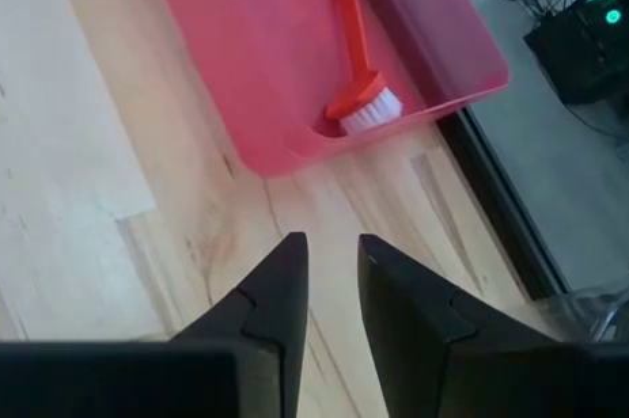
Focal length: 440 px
Prompt: Along the approach axis only, how far from the fingertips to the red bin at [252, 65]?
(A) 123 millimeters (B) 184 millimeters
Response: A

Prompt: Sideways and up-down adjustment to point the claw at the red bin at [252, 65]?
(A) right by 30 millimeters; down by 30 millimeters (B) right by 30 millimeters; up by 30 millimeters (C) left by 30 millimeters; up by 30 millimeters (D) left by 30 millimeters; down by 30 millimeters
Response: C

